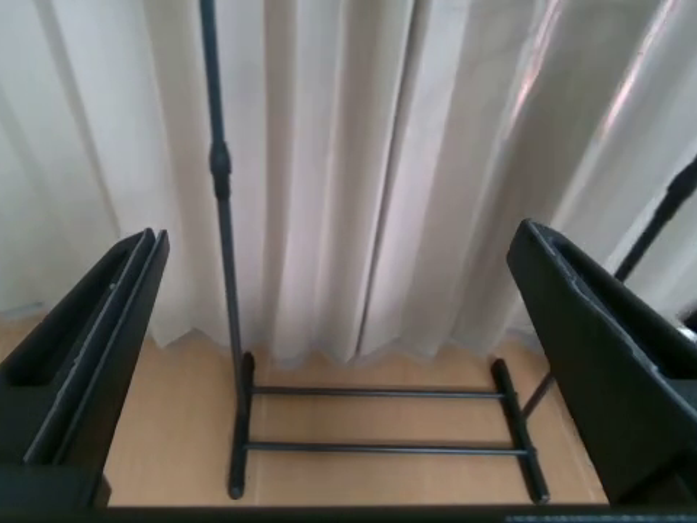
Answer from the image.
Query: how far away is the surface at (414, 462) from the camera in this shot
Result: It's about 1255 mm away.
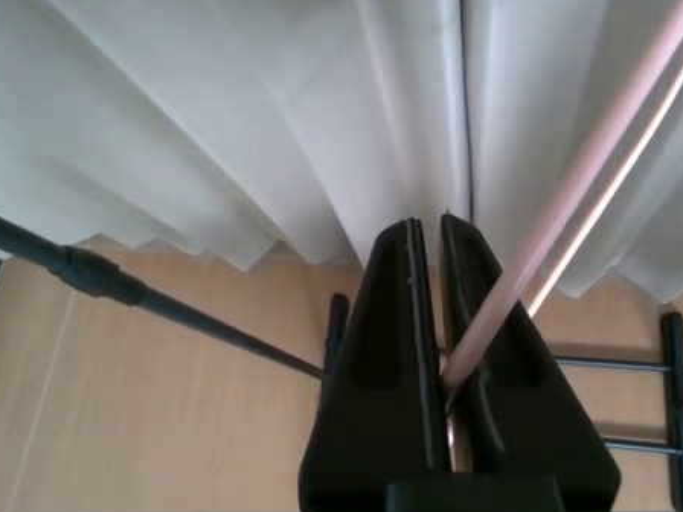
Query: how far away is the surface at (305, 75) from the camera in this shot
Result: It's about 501 mm away.
